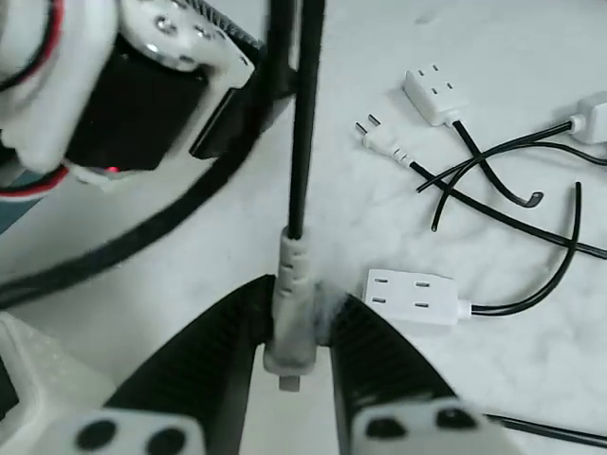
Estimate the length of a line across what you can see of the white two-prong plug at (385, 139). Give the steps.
Real size: about 1.8 cm
Edge pixels: (377, 152), (392, 131)
Apparent size = sqrt((392 - 377)^2 + (152 - 131)^2) = 26 px
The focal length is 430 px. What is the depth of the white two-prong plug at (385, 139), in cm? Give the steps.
Depth = focal length * real size / apparent size = 430 * 1.8 / 26 = 29.8 cm
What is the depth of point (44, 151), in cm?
9.7
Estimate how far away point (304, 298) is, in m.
0.122
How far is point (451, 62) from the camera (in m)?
0.348
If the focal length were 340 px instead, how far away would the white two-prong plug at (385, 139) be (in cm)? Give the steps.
Depth = focal length * real size / apparent size = 340 * 1.8 / 26 = 23.5 cm
